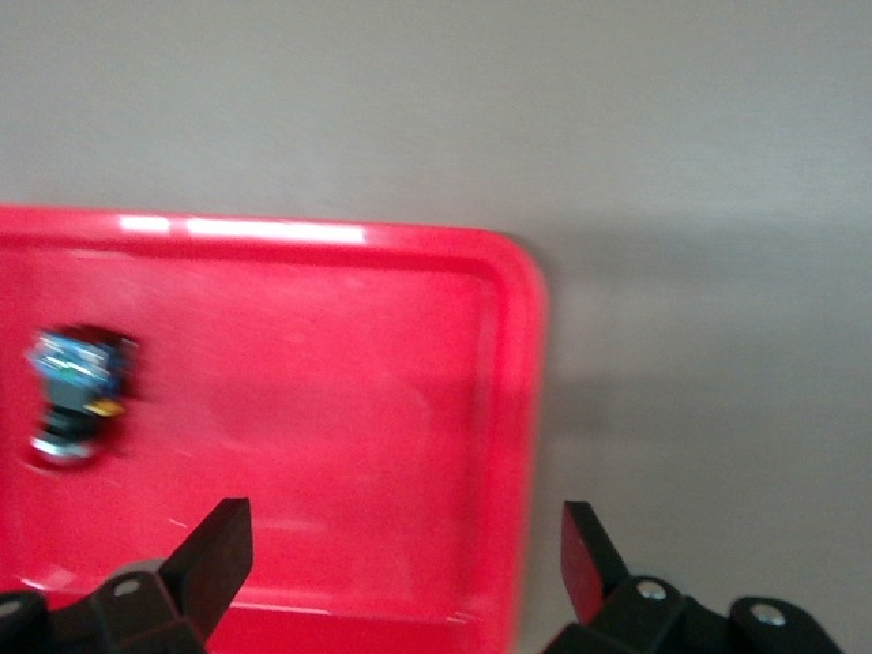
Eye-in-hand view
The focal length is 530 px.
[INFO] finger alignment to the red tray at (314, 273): left 58 millimeters and up 84 millimeters
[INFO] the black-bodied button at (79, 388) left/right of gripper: left
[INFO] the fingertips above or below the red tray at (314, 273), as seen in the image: below
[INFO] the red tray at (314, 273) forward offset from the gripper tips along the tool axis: 130 millimeters
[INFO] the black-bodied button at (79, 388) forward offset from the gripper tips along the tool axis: 112 millimeters
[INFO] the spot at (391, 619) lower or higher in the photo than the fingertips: lower
